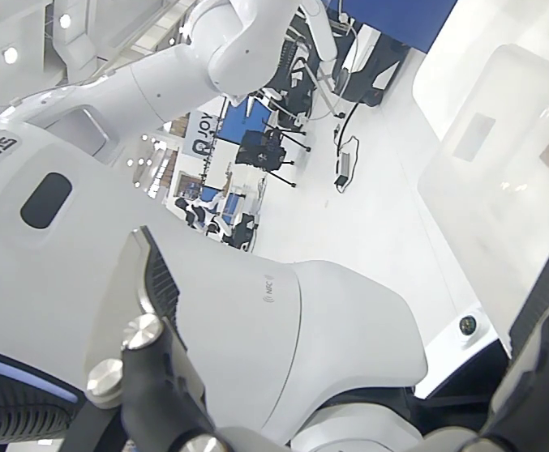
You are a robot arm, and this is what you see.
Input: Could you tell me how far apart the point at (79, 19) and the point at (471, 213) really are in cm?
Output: It comes to 654.7 cm.
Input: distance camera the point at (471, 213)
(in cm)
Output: I'd estimate 47.3 cm.
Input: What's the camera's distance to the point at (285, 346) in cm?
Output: 43.5 cm or so.
